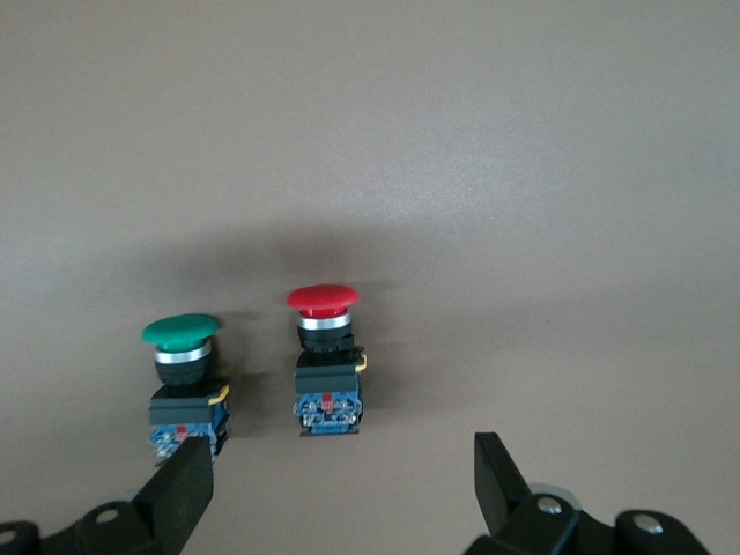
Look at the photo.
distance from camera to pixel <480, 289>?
26.2 centimetres
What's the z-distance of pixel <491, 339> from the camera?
26.6 centimetres
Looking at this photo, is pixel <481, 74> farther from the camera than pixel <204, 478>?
yes
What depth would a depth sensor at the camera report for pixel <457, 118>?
24.9 centimetres
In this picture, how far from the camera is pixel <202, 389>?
25.1 centimetres
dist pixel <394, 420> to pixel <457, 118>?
18.0 centimetres
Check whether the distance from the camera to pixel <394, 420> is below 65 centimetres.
yes
